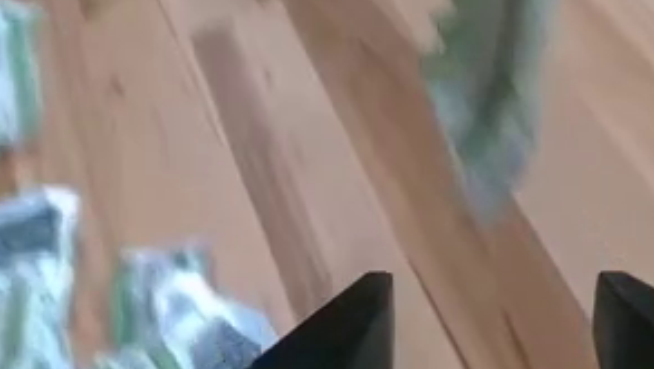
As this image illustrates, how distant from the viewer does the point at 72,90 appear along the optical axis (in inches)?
13.33

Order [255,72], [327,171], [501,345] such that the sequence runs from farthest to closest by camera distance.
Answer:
[255,72] > [327,171] > [501,345]

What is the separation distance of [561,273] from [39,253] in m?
0.198

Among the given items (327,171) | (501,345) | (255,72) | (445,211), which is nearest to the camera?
(501,345)

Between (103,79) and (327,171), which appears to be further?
(103,79)

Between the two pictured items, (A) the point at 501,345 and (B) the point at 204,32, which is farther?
(B) the point at 204,32

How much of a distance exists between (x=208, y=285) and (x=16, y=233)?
0.286ft

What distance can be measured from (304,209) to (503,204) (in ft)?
0.243

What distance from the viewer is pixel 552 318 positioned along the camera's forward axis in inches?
9.08

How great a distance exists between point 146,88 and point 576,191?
0.189 meters

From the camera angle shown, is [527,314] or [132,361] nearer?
[527,314]

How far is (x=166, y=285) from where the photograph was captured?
0.276 m

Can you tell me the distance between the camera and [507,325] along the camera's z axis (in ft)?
0.767

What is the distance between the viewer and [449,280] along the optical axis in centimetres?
24.7

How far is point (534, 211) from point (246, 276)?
0.106 m

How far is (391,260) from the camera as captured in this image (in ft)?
0.842

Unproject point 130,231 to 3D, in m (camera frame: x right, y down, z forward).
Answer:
(-0.074, 0.018, 0.293)

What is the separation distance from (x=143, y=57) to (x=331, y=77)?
0.296 ft

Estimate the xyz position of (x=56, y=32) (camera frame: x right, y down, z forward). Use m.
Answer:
(-0.125, -0.071, 0.360)

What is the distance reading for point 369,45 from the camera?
1.003 feet

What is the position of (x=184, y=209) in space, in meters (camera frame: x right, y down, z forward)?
(-0.054, 0.009, 0.292)

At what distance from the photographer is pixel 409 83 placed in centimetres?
29.0

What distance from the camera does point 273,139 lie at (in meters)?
0.296
